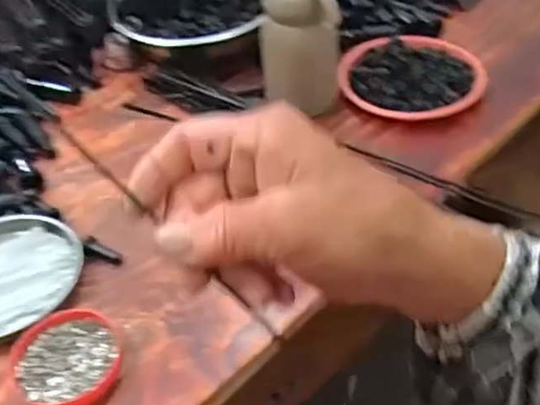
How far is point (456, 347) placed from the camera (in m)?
0.272

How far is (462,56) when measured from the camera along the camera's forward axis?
2.386 ft

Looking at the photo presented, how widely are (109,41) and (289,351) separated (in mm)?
776

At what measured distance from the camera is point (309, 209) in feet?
0.757

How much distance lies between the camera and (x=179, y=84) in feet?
2.466

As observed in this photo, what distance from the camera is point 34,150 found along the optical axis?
0.662 m

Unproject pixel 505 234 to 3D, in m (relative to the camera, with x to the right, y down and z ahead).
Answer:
(0.104, 0.014, 0.270)

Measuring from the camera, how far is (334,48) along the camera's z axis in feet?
2.101

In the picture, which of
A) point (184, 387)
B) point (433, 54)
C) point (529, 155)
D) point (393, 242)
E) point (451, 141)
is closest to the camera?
point (393, 242)

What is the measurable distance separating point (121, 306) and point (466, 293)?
0.329m

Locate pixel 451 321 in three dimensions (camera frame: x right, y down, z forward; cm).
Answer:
(8.0, 5.2, 27.0)

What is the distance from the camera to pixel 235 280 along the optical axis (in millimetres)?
259

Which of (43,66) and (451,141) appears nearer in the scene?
(451,141)

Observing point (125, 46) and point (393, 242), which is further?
point (125, 46)

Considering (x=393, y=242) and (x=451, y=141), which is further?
(x=451, y=141)

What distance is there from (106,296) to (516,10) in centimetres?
65.3

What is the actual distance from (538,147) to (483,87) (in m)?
0.936

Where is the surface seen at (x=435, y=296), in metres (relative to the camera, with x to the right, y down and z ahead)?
(0.071, 0.040, 0.263)

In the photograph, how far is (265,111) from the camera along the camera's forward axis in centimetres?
25.9

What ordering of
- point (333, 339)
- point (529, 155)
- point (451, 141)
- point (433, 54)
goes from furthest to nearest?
point (529, 155) → point (333, 339) → point (433, 54) → point (451, 141)

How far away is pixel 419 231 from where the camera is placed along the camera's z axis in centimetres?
24.4

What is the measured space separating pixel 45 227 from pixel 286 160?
401 millimetres

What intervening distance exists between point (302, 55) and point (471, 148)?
0.198 meters
